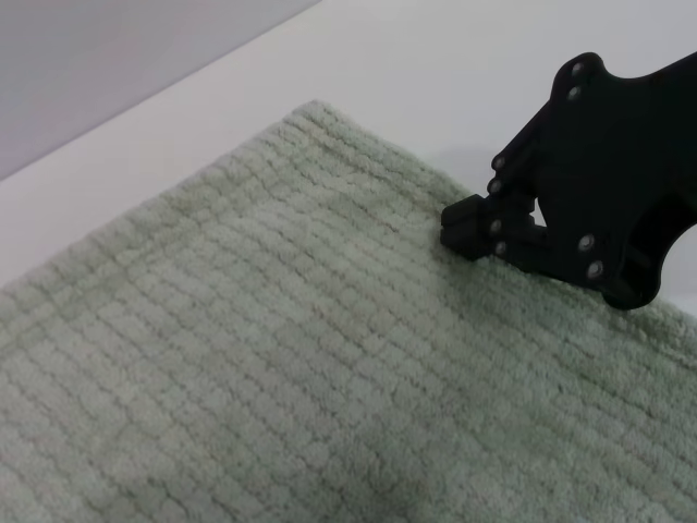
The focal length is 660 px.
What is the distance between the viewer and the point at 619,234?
176 millimetres

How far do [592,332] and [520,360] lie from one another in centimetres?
3.0

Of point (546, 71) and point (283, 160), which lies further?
point (546, 71)

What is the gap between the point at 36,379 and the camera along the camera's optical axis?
8.90 inches

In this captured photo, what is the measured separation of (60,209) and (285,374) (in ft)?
0.427

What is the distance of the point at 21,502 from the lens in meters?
0.201

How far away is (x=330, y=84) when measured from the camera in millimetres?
339

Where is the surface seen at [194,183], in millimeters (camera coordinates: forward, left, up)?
(277, 61, 34)

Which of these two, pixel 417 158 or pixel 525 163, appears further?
pixel 417 158

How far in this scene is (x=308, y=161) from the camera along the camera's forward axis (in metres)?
0.293

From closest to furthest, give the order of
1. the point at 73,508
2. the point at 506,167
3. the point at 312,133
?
1. the point at 73,508
2. the point at 506,167
3. the point at 312,133

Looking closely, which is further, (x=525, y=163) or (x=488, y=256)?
(x=488, y=256)

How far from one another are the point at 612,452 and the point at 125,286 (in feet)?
0.587

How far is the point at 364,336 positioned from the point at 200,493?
76 millimetres

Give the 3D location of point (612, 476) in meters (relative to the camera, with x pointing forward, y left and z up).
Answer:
(0.209, -0.085, -0.066)

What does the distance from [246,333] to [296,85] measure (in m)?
0.153

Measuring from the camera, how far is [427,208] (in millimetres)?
279

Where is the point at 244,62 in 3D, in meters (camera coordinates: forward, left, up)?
(0.350, 0.051, 0.106)

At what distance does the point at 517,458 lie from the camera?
21.2 cm

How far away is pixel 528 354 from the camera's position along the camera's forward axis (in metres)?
0.235

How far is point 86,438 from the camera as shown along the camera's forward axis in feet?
0.700

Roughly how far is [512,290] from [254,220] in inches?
4.18

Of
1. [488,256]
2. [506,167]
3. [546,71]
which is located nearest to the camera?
[506,167]
